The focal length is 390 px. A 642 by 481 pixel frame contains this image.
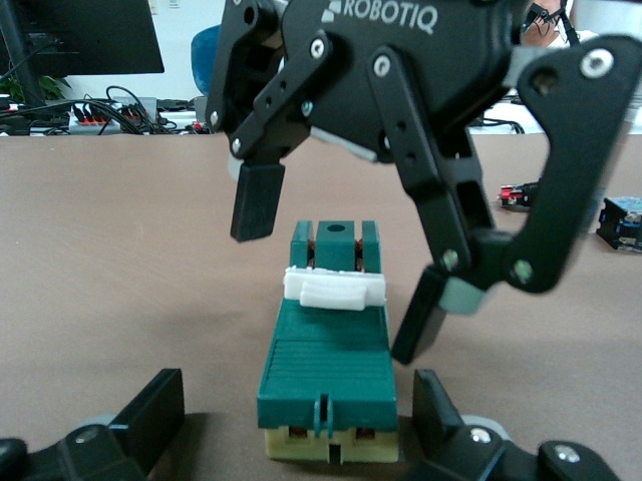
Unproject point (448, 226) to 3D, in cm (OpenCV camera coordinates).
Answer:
(3.5, -0.5, 10.9)

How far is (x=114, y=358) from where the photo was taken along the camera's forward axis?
6.86 inches

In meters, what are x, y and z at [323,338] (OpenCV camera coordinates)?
(0.000, 0.034, 0.141)

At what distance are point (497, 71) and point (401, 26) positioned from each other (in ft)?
0.100

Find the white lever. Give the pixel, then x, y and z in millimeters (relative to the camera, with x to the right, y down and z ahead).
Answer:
[336,287], at (4, 15, 140)

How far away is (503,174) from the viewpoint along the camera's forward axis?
1.501 ft

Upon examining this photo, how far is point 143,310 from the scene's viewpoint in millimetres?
208

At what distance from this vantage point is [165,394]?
0.133m

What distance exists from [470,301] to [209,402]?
10.7 centimetres

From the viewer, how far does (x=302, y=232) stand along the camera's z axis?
0.605 ft

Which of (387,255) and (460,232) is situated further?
(387,255)

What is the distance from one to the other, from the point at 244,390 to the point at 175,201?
257 mm

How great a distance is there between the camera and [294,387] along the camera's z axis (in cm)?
12.1

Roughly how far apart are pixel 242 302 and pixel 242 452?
94mm

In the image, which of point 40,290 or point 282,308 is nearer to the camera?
point 282,308

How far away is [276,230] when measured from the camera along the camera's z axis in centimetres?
30.6

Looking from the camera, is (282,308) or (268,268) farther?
(268,268)

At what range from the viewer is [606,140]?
0.272ft
